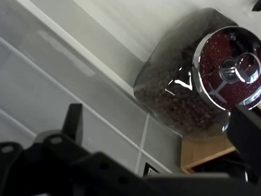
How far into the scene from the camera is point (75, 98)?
0.453 metres

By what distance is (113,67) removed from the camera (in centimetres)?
53.9

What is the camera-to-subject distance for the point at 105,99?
0.505 metres

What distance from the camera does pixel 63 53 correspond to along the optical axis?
19.03 inches

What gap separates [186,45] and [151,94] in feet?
0.331

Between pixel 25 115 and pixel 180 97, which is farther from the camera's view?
pixel 180 97

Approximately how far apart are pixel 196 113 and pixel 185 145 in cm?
14.3

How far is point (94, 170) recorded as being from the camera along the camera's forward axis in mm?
89

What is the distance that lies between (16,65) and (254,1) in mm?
419

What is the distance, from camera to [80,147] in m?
0.109

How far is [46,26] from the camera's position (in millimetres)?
484

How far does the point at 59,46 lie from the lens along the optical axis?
485mm

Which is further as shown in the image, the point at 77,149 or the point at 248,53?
the point at 248,53

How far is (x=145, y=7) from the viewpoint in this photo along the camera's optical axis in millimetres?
536

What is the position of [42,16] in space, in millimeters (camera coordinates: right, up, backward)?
(-159, 148, -473)

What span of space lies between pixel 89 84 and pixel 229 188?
1.372 feet

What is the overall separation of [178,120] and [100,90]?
15.1cm

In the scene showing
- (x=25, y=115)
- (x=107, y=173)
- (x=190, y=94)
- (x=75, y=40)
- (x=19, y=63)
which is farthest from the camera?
(x=75, y=40)

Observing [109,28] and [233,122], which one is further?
[109,28]

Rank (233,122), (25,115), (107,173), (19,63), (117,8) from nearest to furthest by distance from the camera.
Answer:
(107,173)
(233,122)
(25,115)
(19,63)
(117,8)

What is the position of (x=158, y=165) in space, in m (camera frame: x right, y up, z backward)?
(0.052, -0.126, -0.526)

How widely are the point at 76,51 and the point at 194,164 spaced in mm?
309

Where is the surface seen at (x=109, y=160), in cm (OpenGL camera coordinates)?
(-0.8, -2.2, -9.5)
